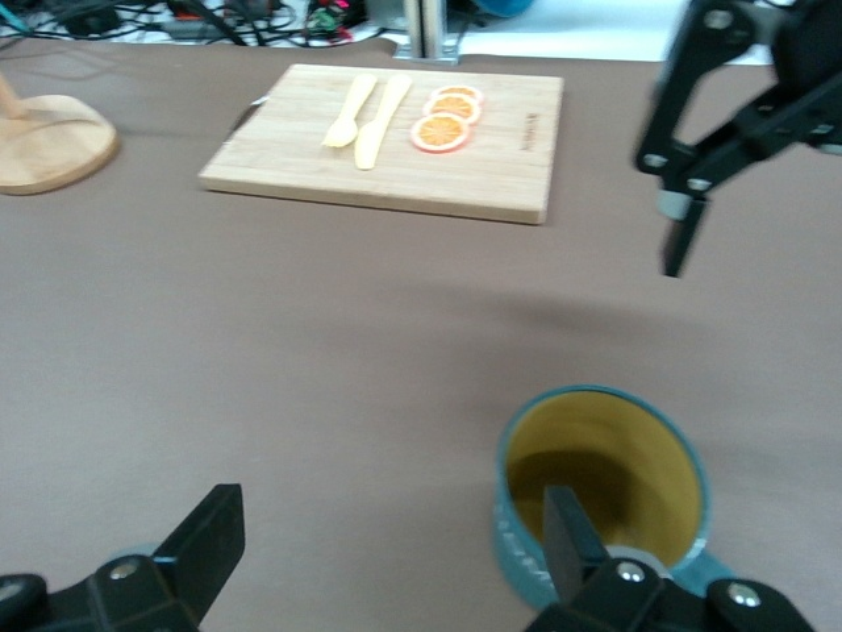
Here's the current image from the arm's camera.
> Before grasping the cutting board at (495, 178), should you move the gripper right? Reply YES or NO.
YES
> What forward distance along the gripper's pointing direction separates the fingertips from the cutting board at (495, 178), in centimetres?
31.0
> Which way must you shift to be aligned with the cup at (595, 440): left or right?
right
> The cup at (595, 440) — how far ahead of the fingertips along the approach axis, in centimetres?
9.8
